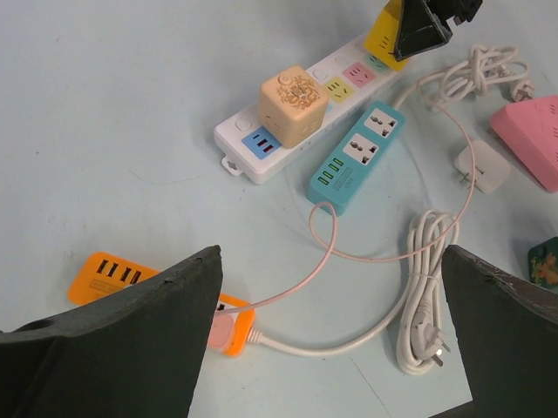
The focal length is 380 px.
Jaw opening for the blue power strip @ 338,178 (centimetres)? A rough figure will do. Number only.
5

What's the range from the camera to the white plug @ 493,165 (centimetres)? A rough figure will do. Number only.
49

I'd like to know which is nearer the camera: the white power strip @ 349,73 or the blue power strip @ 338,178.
blue power strip

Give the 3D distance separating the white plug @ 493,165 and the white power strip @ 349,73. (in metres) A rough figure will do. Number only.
0.22

